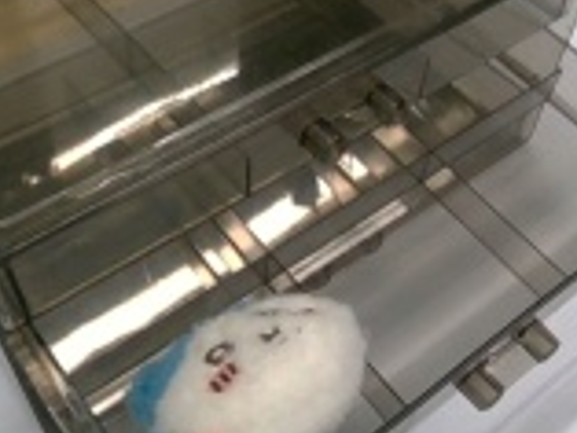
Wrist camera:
Q1. Find the distance between the small white plush toy at (266, 368) and the spot at pixel (486, 53). I need it in meters. Number only.
A1. 0.144

Q2. What's the distance from my viewpoint to the spot at pixel (486, 53), in meters? Number only.
A2. 0.276

Q3. Say the depth of the small white plush toy at (266, 368). I need it in meters. Number only.
A3. 0.196

Q4. Depth reading at the spot at pixel (497, 115), in meters? Number only.
A4. 0.320

Q5. how far away is the spot at pixel (67, 122) from the camera in this shot
I need it in meters. Number only.
A5. 0.212

Q6. Estimate the true distance between the spot at pixel (34, 317) and the spot at pixel (196, 78). I need it in meters. Number only.
A6. 0.079

Q7. What is the direct line distance between the spot at pixel (67, 122) and the spot at pixel (229, 174), in meters? Number only.
A7. 0.046

Q8. I want to know how far the spot at pixel (196, 78) is from the camera. I need it in meters. Number only.
A8. 0.226

